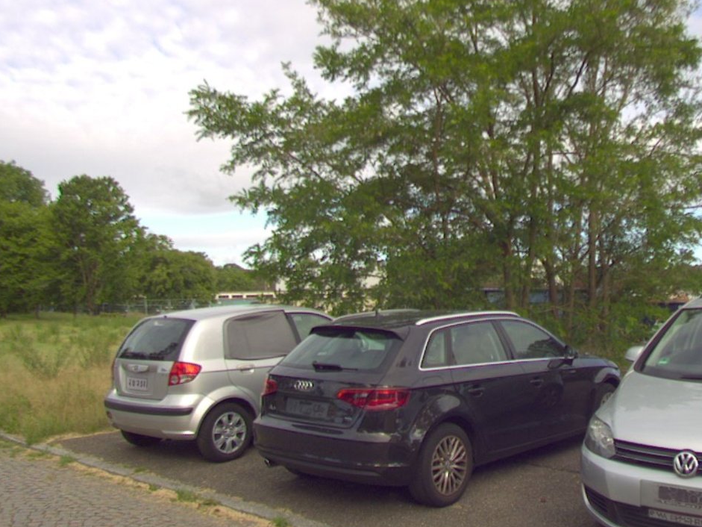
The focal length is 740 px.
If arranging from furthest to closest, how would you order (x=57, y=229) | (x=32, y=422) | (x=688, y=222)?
(x=57, y=229) → (x=688, y=222) → (x=32, y=422)

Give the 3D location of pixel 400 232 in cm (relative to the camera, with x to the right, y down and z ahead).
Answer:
(77, -45, 1123)

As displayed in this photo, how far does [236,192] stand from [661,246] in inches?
309

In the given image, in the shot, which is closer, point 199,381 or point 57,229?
point 199,381

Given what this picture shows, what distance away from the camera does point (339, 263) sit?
13503 mm

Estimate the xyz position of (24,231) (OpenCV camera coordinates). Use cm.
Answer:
(-2793, -270, 6858)

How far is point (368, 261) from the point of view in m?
11.1

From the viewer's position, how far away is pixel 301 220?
1083cm

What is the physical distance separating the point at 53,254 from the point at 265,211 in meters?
51.7

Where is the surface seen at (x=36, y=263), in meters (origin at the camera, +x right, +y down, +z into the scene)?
(-25.25, 0.06, 64.16)

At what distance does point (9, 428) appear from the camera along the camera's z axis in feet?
31.9

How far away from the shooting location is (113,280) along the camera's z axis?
5972cm

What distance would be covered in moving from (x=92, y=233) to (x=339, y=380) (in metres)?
56.7

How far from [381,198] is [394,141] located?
4.34 feet

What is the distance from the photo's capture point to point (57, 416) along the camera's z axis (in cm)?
972

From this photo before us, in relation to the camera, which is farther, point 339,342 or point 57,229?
point 57,229

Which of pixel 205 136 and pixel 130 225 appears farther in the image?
pixel 130 225

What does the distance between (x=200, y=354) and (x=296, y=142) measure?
657cm

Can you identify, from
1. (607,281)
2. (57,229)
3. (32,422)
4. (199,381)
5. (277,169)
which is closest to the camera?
(199,381)

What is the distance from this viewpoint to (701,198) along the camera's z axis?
48.6ft

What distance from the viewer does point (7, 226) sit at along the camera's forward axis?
68600 mm

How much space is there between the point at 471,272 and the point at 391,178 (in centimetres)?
361

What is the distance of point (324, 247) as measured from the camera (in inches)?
529
